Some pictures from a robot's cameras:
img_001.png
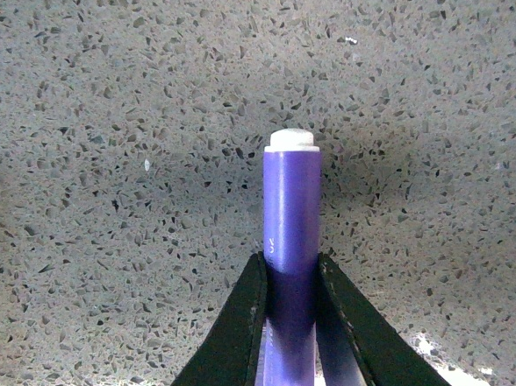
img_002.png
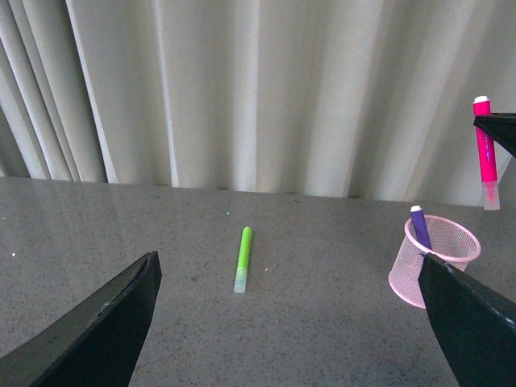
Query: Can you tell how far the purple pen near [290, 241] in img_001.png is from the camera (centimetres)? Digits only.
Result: 8.8
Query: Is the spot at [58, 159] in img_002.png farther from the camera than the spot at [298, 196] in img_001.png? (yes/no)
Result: Yes.
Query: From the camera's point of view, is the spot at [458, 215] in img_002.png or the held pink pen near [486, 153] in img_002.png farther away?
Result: spot at [458, 215] in img_002.png
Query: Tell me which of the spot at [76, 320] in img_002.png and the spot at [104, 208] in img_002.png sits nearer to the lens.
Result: spot at [76, 320] in img_002.png
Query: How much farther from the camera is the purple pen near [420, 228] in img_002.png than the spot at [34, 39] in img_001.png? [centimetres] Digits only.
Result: 32.6
